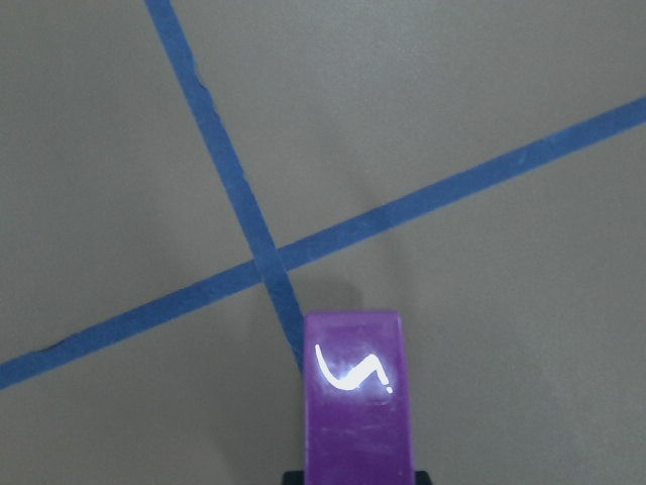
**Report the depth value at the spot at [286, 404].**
7.5 inches

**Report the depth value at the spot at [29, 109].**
7.9 inches

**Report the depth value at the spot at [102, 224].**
7.8 inches

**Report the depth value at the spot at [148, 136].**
7.8 inches

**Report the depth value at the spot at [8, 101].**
7.9 inches

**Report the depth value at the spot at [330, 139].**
7.7 inches

